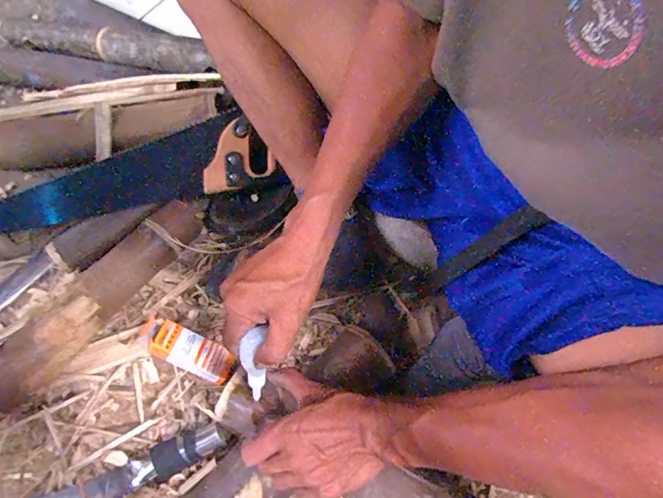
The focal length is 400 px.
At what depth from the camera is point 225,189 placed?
587 mm

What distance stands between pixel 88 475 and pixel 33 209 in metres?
0.347

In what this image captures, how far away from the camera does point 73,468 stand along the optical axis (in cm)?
44.3

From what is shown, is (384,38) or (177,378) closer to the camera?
(384,38)

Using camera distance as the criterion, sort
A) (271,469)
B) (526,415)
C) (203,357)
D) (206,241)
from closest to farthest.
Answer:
1. (526,415)
2. (271,469)
3. (203,357)
4. (206,241)

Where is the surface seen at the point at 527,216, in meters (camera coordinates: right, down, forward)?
(0.165, -0.028, 0.361)

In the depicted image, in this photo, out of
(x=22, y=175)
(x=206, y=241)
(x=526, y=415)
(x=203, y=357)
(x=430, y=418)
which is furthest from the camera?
(x=22, y=175)

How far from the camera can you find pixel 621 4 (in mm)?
189

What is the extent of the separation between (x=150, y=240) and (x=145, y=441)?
250mm

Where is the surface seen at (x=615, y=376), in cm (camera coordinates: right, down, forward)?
(16.7, 7.6, 25.7)

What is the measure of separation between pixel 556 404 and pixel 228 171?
47.8 centimetres

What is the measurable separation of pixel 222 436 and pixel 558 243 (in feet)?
1.325

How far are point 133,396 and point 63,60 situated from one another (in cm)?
61.0

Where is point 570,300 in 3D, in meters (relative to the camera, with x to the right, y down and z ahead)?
(0.187, 0.040, 0.338)

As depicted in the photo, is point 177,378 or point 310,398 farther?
point 177,378

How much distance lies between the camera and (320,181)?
371 mm

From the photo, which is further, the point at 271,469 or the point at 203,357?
the point at 203,357

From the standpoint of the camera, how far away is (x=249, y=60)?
43.4 cm

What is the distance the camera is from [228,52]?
1.448 feet

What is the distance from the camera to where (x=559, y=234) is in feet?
1.128

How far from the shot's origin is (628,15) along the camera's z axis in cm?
18.8

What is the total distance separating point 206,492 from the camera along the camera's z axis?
41.3cm

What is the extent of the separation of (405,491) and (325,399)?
11.8 cm
